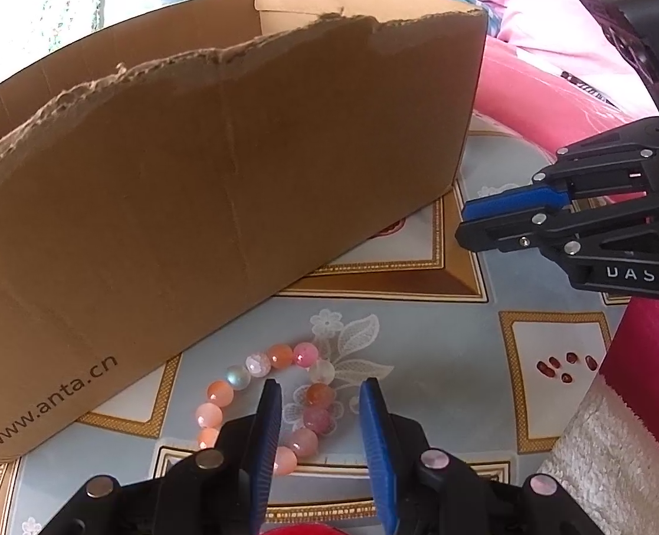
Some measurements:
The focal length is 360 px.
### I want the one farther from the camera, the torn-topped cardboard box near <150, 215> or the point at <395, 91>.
point at <395, 91>

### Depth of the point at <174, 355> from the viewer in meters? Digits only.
0.136

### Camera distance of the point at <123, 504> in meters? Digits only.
0.059

